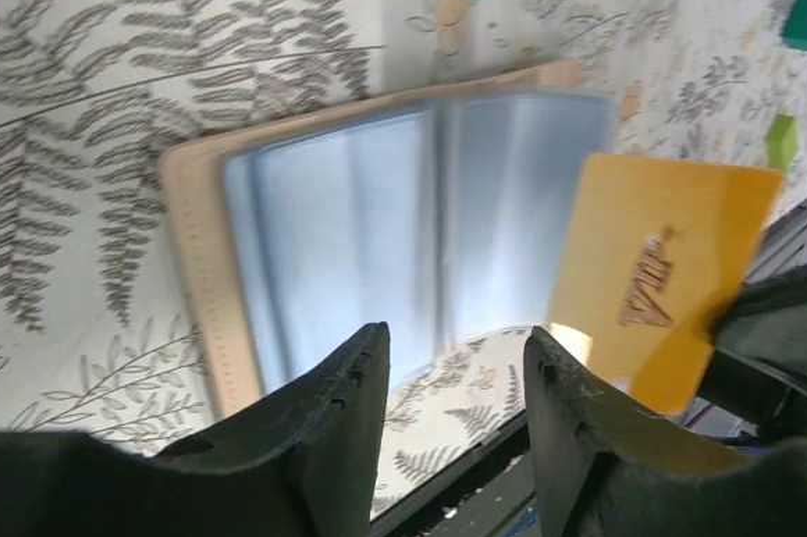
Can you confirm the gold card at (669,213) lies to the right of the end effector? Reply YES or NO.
YES

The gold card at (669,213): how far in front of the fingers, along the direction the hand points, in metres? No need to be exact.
about 0.03 metres

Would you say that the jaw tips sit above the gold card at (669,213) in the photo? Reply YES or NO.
NO

